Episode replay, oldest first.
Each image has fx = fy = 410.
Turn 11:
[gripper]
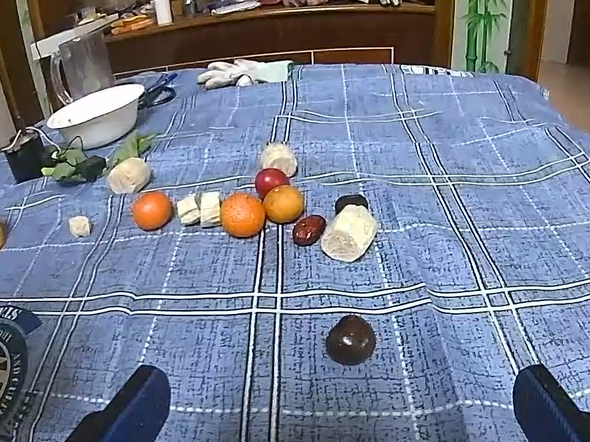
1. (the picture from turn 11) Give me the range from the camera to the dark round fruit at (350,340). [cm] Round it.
Roughly 22 centimetres.
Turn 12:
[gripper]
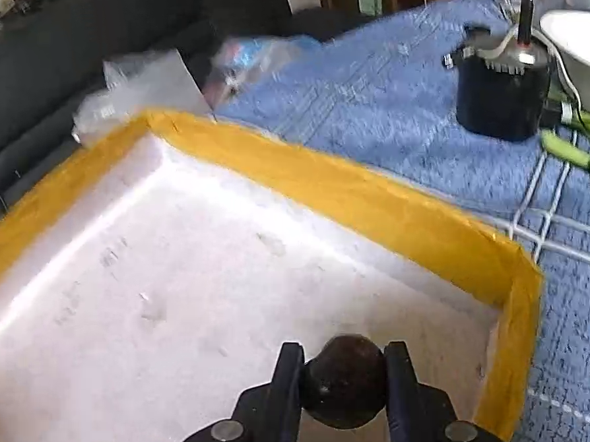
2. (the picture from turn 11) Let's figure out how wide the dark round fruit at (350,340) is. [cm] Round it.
My estimate is 3 centimetres.
